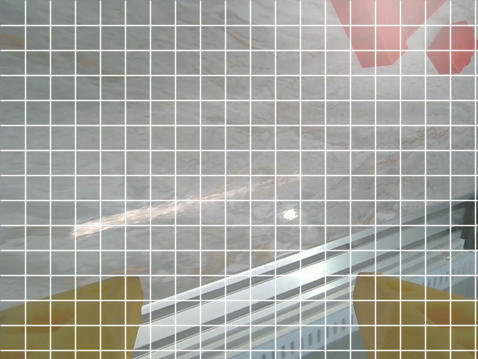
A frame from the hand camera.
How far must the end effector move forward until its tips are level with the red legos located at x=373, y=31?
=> 16.9 cm in the pointing direction.
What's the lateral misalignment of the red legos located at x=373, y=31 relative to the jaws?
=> Maybe 9.2 cm to the right.
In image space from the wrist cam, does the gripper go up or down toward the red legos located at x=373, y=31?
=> Move up in the image.
